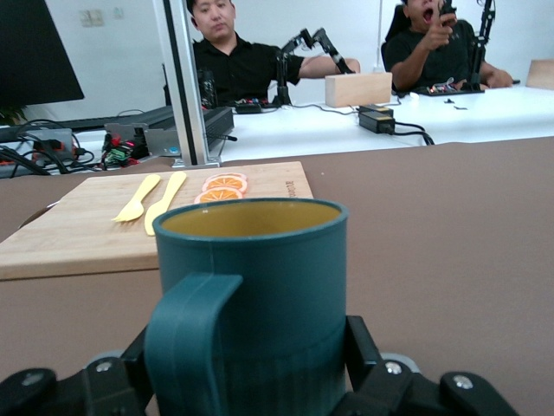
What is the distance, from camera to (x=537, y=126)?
2.318 ft

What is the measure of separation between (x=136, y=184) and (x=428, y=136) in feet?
1.77

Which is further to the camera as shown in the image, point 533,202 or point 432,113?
point 432,113

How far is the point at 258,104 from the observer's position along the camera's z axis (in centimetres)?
115.7

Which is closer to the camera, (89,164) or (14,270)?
(14,270)

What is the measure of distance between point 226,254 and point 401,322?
0.18 meters

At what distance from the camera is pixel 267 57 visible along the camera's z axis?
129.7 centimetres

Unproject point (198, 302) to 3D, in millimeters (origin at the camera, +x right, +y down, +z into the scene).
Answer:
(-22, 25, 92)

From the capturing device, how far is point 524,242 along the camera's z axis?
308mm

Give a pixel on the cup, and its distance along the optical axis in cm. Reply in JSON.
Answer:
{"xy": [259, 286], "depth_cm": 10.1}

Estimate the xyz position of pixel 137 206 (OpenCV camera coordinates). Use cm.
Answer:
(-16.3, -0.6, 38.3)

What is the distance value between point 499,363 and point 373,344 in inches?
4.77

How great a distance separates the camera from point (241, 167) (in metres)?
0.51

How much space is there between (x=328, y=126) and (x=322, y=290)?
2.588 feet

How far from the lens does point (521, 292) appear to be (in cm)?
24.8

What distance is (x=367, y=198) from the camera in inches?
16.38

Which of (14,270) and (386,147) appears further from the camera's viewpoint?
(386,147)

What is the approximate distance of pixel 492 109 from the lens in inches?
35.91
